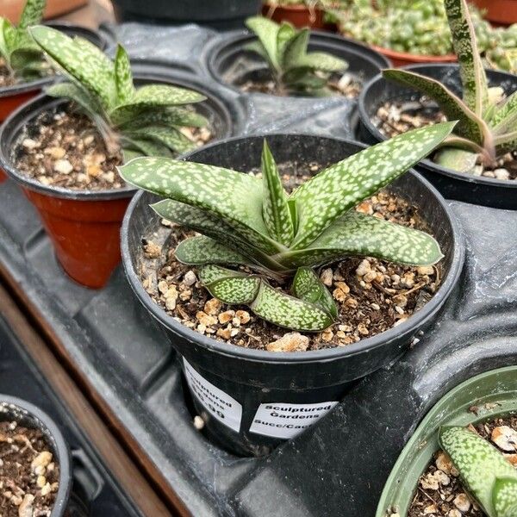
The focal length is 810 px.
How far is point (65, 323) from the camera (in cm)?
35.6
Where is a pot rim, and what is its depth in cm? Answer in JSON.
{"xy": [296, 355], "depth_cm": 23.0}
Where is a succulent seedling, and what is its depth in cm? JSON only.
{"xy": [287, 226], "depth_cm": 24.1}
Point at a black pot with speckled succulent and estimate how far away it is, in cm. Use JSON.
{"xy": [277, 270], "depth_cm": 26.2}
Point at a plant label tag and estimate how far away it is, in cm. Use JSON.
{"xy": [287, 418], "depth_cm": 27.0}
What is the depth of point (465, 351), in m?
0.265
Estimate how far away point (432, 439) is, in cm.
26.0
